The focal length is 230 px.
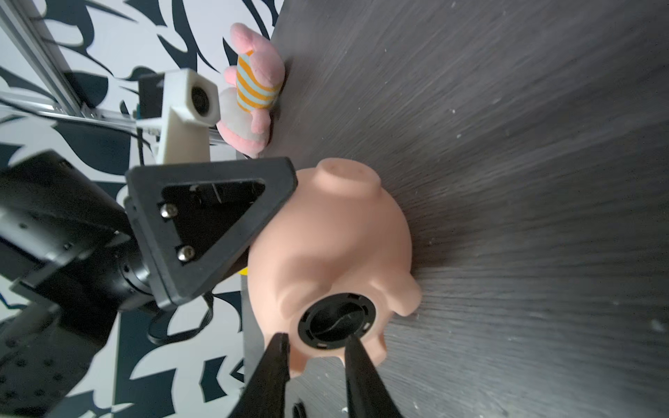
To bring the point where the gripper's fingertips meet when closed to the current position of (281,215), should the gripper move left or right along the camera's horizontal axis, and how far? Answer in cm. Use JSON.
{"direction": "left", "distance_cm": 2.1}

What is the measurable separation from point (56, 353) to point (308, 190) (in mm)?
203

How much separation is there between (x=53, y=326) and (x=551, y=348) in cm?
27.9

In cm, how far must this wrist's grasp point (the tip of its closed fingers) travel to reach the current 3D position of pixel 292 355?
4.2

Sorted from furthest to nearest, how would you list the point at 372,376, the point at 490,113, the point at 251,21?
the point at 251,21 → the point at 490,113 → the point at 372,376

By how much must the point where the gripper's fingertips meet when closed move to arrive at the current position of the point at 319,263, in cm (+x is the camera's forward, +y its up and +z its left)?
(1.2, 2.8, 0.3)

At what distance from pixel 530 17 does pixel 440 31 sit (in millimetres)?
49

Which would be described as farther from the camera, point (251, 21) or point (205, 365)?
point (205, 365)

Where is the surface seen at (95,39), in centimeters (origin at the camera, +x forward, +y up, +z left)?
(45.4, 31.1, 44.4)

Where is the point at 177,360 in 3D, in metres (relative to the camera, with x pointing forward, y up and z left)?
(0.628, -0.374, 0.393)

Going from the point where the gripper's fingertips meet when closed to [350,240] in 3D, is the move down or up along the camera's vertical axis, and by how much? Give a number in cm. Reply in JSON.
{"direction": "up", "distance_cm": 3.7}

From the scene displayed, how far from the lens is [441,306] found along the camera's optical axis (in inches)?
5.56

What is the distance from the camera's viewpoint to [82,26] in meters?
0.429

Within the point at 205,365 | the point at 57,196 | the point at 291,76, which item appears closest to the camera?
the point at 57,196

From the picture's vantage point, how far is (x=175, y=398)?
0.614m

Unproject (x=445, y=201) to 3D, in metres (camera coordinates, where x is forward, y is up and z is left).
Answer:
(0.140, 0.005, -0.073)

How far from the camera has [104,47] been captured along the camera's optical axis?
0.470 metres

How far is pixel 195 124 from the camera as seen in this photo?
169 millimetres

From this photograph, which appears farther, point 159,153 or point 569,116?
point 159,153

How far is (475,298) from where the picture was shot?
0.410ft

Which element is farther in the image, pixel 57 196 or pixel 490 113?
pixel 57 196

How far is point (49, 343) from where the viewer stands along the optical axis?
6.04 inches

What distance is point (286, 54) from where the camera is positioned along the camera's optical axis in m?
0.380

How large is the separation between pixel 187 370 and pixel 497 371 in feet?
2.515

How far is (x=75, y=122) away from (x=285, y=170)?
0.812 m

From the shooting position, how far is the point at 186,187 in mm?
118

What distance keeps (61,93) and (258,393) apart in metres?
0.803
